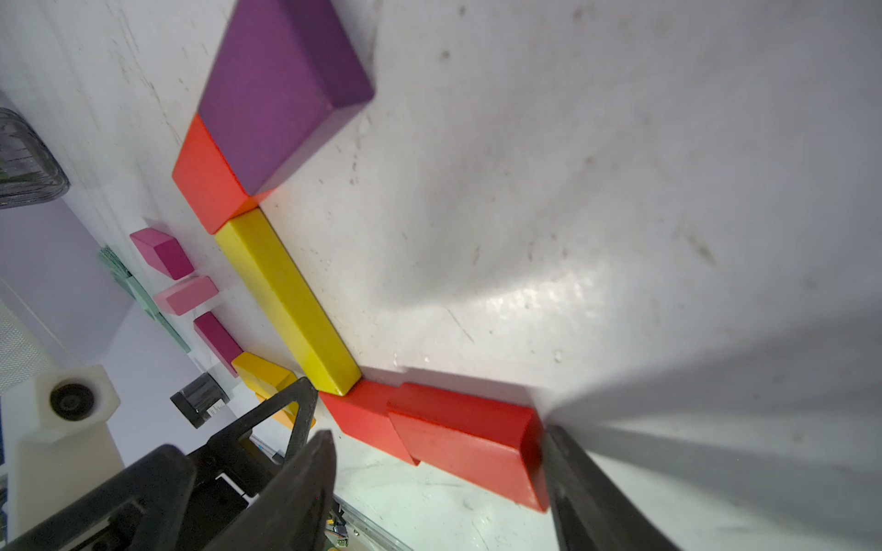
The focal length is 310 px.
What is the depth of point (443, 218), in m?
0.082
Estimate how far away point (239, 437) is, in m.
0.208
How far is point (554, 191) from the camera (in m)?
0.062
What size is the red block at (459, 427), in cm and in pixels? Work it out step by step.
True span ≈ 6.2 cm
Edge pixels: (390, 397), (540, 463)
Span in pixels = √((540 − 390)² + (463 − 397)²) = 164 px
